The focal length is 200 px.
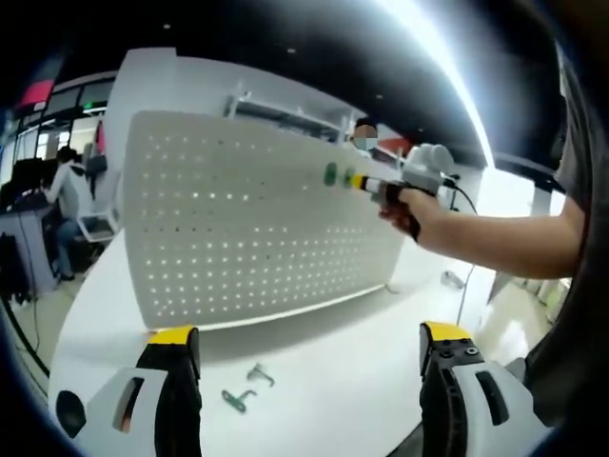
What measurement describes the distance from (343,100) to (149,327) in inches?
148.87

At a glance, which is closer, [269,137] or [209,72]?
[269,137]

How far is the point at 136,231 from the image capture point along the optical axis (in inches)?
8.40

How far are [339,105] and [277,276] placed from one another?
3.521 meters

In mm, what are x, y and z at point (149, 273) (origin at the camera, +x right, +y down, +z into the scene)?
(-245, 63, 241)

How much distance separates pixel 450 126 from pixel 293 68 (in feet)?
9.814

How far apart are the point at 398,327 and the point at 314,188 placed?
39.6 centimetres

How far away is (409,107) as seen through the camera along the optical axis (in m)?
2.651

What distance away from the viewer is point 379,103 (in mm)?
2818

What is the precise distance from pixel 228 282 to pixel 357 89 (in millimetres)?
3375

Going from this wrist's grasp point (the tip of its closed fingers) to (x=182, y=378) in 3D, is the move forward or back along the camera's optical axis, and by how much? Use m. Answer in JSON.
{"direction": "back", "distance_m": 0.075}

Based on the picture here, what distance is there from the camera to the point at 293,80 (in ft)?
8.024

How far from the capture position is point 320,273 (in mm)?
444

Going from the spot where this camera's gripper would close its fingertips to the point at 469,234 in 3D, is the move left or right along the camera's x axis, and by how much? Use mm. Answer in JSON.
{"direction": "right", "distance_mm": 200}

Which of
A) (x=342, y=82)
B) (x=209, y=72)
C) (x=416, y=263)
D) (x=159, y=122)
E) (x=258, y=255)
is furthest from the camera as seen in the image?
(x=342, y=82)

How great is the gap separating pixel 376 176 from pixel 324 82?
2.999 meters

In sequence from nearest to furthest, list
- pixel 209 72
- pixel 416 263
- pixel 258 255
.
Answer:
1. pixel 258 255
2. pixel 416 263
3. pixel 209 72

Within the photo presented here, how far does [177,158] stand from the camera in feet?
0.720

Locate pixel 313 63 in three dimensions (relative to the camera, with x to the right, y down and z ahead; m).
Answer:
(0.086, -2.317, 2.044)

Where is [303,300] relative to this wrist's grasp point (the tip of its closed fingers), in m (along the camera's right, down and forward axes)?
(-0.007, 0.103, 0.319)

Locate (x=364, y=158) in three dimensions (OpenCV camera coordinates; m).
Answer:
(0.124, -0.160, 0.404)

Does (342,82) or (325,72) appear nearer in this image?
(325,72)

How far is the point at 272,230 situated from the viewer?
34.2cm

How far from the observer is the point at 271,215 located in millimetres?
332

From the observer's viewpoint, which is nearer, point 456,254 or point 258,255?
point 456,254

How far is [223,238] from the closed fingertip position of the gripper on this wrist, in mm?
219

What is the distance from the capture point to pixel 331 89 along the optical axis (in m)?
2.678
